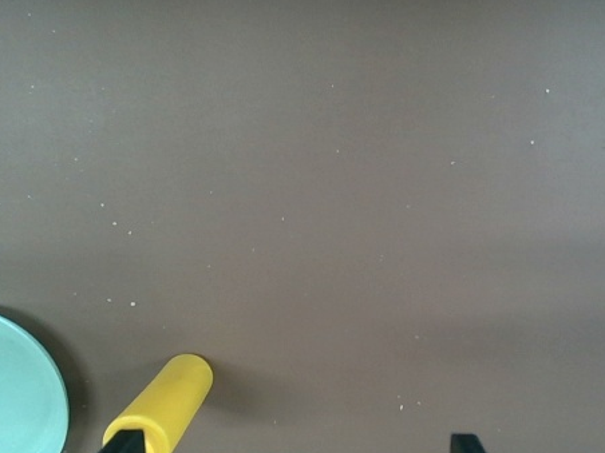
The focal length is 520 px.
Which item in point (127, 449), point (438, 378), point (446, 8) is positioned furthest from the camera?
point (438, 378)

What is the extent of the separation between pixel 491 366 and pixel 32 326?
0.441 m

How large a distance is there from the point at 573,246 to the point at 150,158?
1.288 feet

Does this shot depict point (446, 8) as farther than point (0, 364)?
No

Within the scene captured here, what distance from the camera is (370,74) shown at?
1.493 feet

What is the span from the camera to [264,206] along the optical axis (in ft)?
1.559

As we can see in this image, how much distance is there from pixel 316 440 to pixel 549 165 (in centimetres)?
33.9

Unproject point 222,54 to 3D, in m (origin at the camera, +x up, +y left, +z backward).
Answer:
(0.149, 0.068, -0.463)

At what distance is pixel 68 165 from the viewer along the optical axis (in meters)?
0.485

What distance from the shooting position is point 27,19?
0.473 m

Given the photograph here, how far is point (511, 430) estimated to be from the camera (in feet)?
1.577

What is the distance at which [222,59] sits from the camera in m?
0.464

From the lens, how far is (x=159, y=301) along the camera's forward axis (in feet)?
1.619

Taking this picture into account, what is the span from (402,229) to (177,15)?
0.887ft

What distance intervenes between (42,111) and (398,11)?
12.83 inches

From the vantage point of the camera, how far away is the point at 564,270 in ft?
1.510

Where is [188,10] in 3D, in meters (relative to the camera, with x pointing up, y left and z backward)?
(0.186, 0.097, -0.462)

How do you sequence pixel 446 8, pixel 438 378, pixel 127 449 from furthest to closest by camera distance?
pixel 438 378 > pixel 446 8 > pixel 127 449

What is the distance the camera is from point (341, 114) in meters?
0.461

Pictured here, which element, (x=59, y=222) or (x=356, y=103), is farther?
(x=59, y=222)

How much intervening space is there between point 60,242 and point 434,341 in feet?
1.183

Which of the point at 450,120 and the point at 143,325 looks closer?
the point at 450,120

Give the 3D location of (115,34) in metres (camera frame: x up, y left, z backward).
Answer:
(0.167, 0.161, -0.469)
